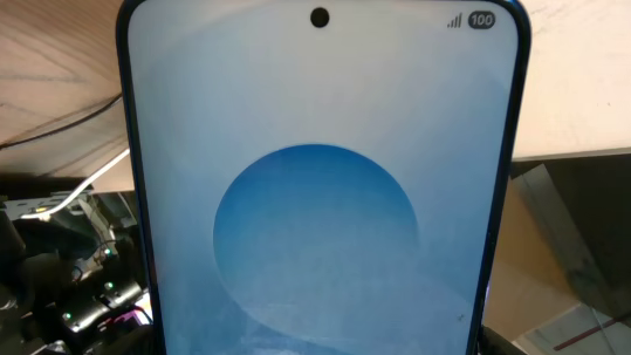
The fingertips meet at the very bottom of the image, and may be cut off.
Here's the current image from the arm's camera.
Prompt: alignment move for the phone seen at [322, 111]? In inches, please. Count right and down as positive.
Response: (+0.1, -2.3)

